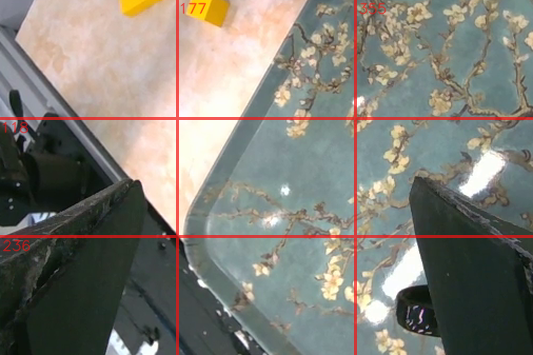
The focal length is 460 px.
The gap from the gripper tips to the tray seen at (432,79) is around 213 mm.
